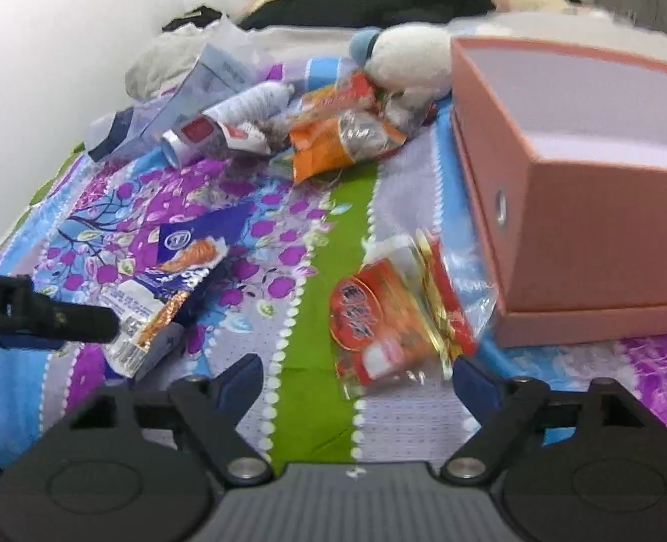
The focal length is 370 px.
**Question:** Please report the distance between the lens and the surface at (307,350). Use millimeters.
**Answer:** 224 millimeters

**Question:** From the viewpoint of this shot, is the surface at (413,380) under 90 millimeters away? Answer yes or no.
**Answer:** no

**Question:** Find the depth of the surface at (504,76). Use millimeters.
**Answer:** 352 millimeters

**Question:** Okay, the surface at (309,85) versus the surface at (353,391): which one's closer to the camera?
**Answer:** the surface at (353,391)

